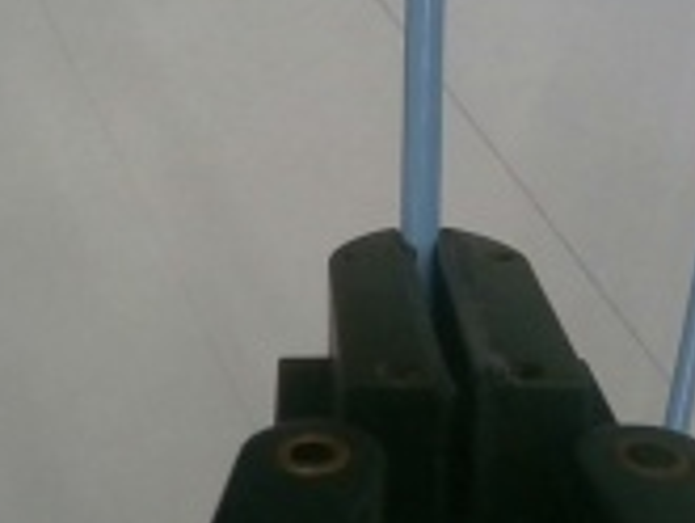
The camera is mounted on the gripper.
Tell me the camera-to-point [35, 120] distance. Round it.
28 centimetres
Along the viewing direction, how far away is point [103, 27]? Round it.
29 centimetres
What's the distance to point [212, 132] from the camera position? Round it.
27 centimetres
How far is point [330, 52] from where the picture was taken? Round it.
27 centimetres
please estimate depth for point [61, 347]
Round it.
25 centimetres
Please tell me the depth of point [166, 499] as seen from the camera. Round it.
23 centimetres
